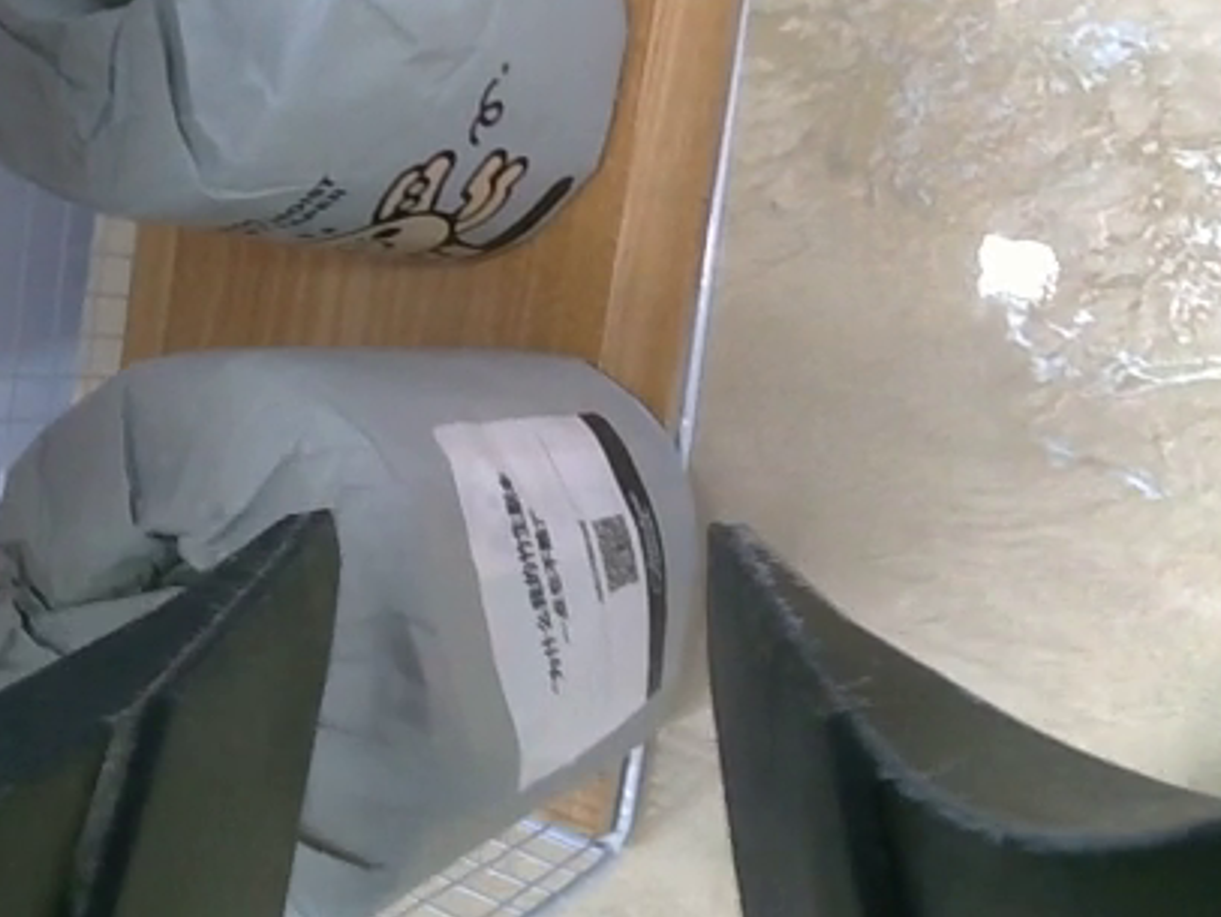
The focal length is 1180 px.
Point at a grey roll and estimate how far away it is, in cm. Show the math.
Position in the image: (518, 614)
Opposite edges: (104, 386), (593, 771)
Size in the image = √((593 − 104)² + (771 − 386)²) = 622 px
Real size ≈ 11.6 cm
Depth = focal length × real size / size in the image = 1180 × 11.6 / 622 = 22.0 cm
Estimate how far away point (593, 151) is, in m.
0.29
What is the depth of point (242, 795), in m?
0.11
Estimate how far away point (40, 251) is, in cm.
37.2
